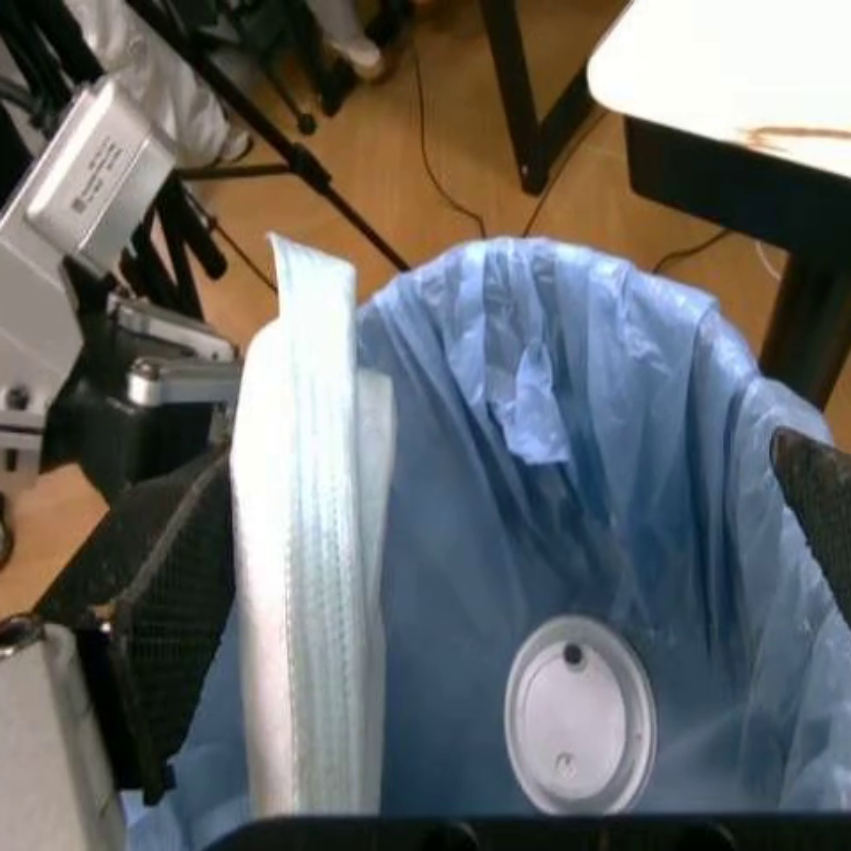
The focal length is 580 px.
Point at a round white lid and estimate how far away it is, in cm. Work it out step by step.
Pixel: (580, 694)
Edge pixels: (506, 714), (655, 714)
Size in the image = 655 − 506 = 149 px
True size ≈ 8.0 cm
Depth = focal length × true size / size in the image = 580 × 8.0 / 149 = 31.1 cm
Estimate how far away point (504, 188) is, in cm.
145.6
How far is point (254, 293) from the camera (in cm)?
161.0
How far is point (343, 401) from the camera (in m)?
0.108
